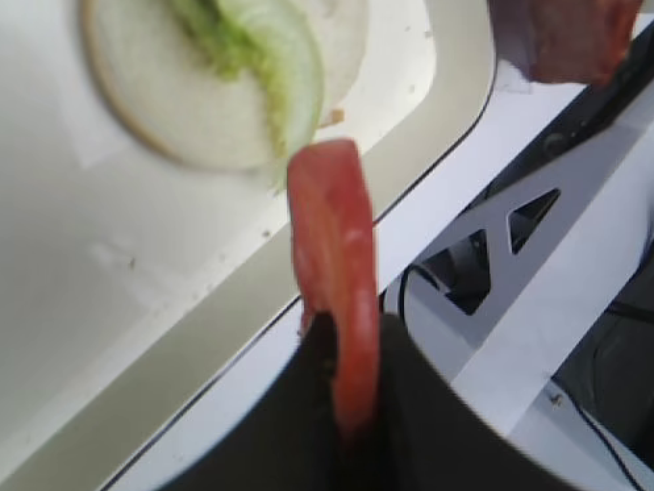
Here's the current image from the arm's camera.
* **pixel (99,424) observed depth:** 21.3 centimetres
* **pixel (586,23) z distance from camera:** 22.9 centimetres
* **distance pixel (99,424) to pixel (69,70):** 11.1 centimetres
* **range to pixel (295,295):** 22.6 centimetres
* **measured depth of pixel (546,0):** 23.8 centimetres
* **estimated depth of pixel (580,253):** 44.2 centimetres
